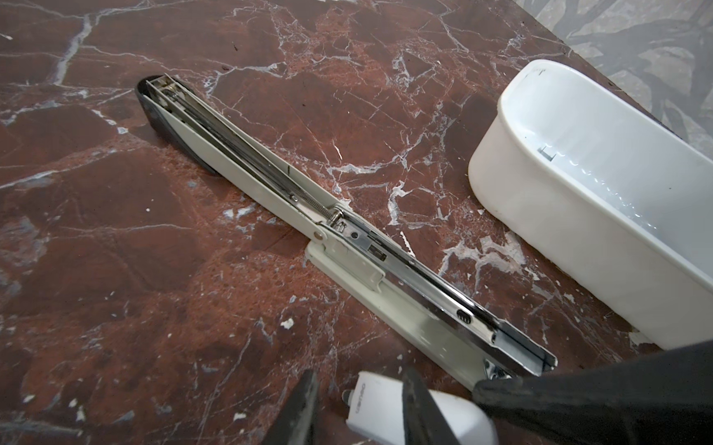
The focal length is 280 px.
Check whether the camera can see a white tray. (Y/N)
Y
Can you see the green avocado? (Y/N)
N
